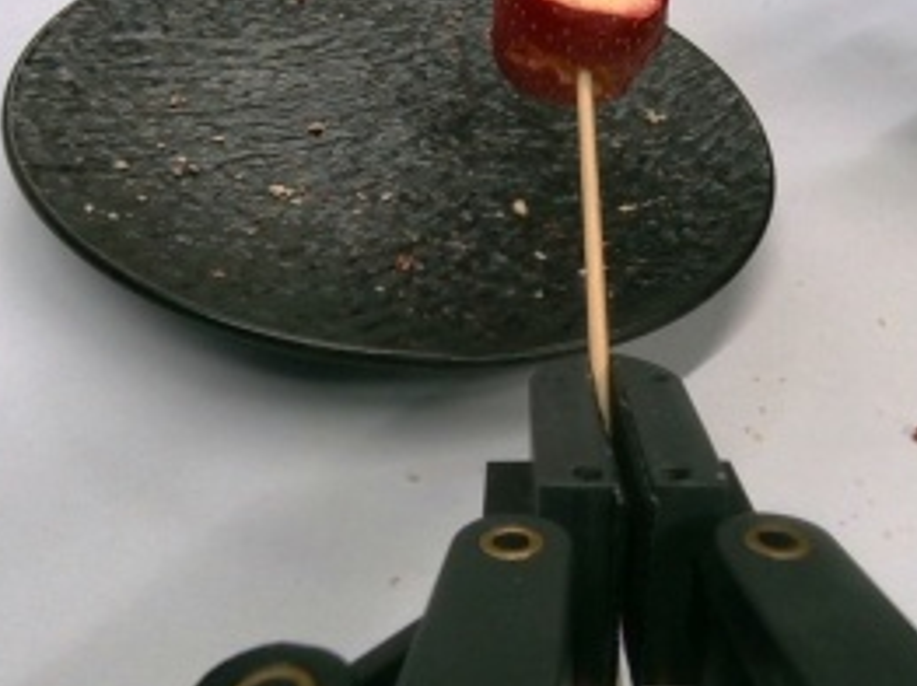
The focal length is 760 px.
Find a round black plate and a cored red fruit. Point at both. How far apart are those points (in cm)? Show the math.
Round black plate: at (281, 152), depth ~ 20.9 cm
Cored red fruit: at (575, 22), depth ~ 12.0 cm
Difference in the image plane ~ 7.5 cm
Depth difference = 20.9 - 12.0 = 8.9 cm
Straight-line distance = sqrt(difference in the image plane**2 + depth difference**2) = sqrt(7.5**2 + 8.9**2) = 11.6 cm
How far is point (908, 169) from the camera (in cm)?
27.8
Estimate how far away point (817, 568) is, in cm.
6.4
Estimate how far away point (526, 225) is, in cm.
20.6
